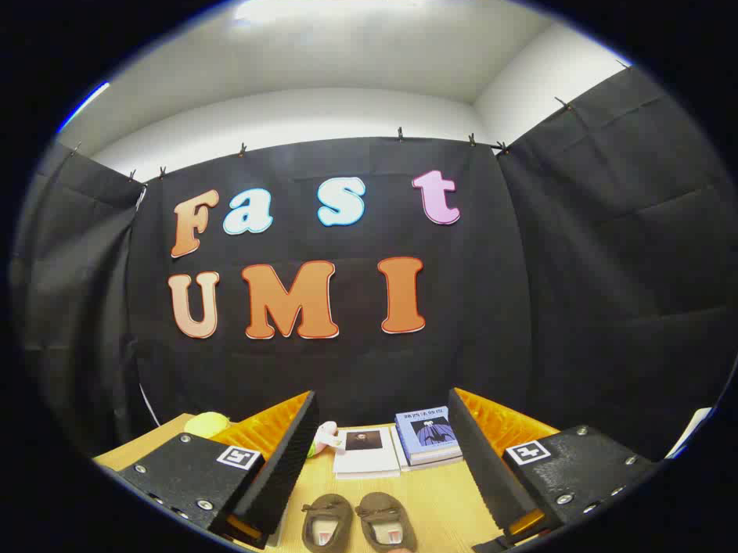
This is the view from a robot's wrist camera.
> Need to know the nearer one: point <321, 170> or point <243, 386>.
Point <243, 386>
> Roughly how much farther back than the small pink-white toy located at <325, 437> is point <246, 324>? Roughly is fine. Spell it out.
Thirty-five centimetres
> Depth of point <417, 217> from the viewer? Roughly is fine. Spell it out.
Ninety-nine centimetres
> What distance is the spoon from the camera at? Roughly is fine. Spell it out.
Not visible
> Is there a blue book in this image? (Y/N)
Y
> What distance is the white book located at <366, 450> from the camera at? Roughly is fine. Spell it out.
Fifty-four centimetres
